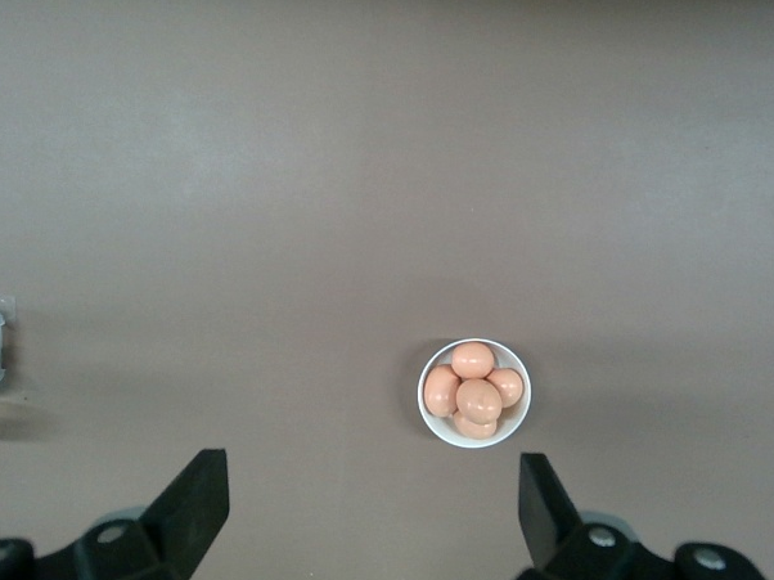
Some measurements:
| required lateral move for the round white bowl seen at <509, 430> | right |
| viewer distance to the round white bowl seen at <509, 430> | 527 millimetres |
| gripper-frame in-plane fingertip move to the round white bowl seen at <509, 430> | 119 millimetres right, then 139 millimetres down |
